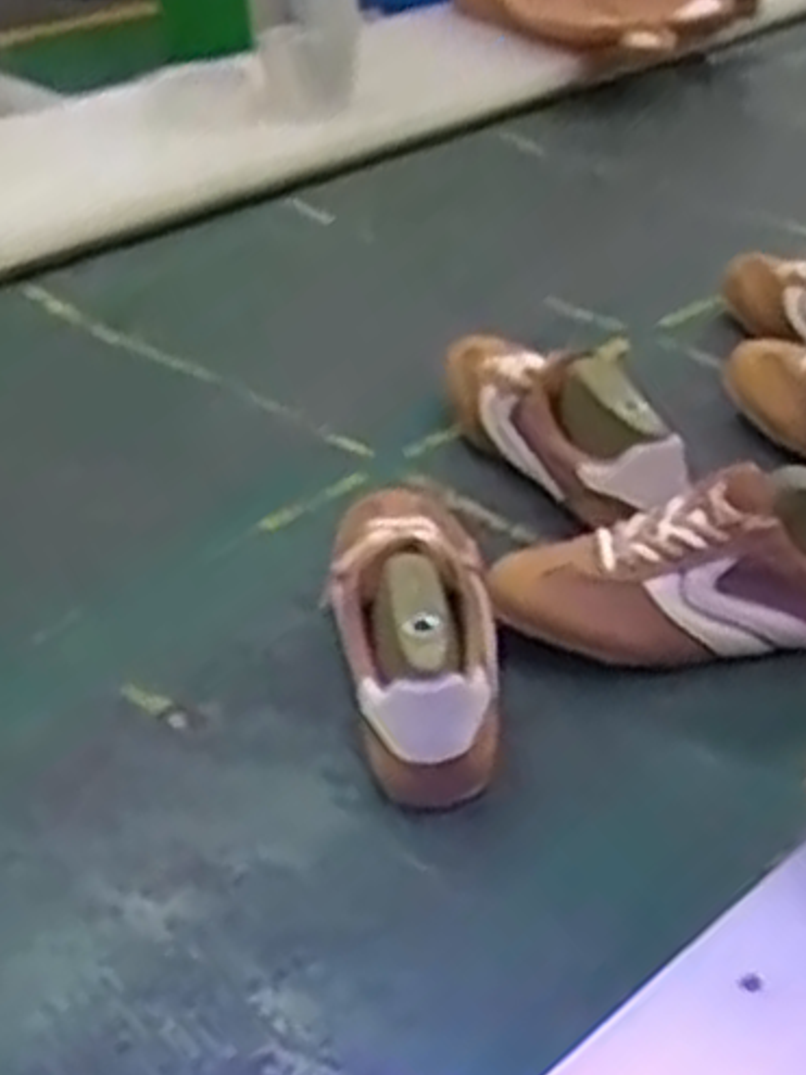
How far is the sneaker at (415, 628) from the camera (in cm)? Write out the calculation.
Edge pixels: (386, 487), (451, 806)
True span across the view ≈ 17.5 cm
Span in the image = √((451 - 386)² + (806 - 487)²) = 326 px
Focal length ≈ 1530 px
Distance from the camera = focal length × true span / span in the image = 1530 × 17.5 / 326 = 82.1 cm
